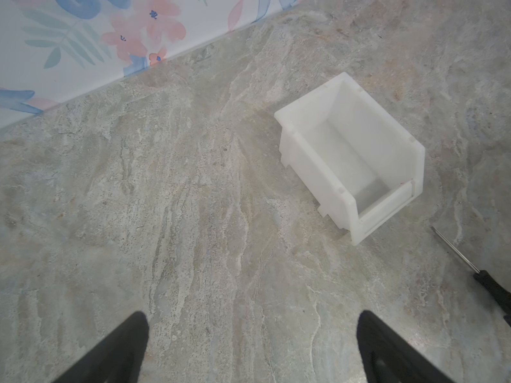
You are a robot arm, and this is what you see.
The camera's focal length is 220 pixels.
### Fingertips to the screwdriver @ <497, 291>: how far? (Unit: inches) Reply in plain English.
Straight-line range from the fingertips to the screwdriver @ <497, 291>: 13.3 inches.

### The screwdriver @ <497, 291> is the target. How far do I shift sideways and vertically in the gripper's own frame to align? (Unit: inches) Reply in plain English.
The alignment correction needed for the screwdriver @ <497, 291> in the gripper frame is 11.5 inches right and 5.0 inches down.

